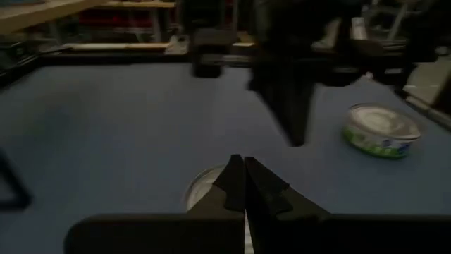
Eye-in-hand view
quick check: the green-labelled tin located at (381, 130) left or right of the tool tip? right
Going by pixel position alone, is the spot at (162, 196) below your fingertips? Yes.
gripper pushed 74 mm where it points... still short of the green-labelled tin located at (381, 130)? Yes.
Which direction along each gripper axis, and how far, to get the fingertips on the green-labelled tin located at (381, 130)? Right 174 mm, then down 39 mm, then forward 157 mm.
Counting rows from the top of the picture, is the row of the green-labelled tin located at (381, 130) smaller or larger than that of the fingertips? Smaller.
